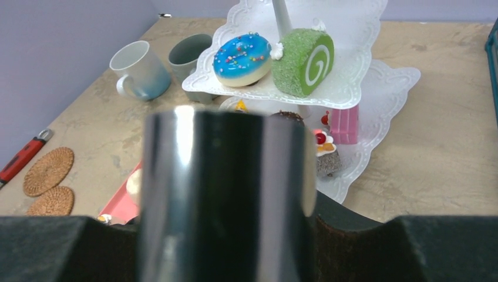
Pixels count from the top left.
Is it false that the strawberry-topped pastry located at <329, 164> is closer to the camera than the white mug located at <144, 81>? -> no
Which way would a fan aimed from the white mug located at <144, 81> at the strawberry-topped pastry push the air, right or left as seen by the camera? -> right
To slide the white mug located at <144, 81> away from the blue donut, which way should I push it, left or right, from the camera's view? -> left
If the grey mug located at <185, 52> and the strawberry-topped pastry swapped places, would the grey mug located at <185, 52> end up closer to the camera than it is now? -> yes
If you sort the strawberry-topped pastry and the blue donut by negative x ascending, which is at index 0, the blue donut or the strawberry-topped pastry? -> the strawberry-topped pastry
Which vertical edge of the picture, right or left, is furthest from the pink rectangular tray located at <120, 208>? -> right
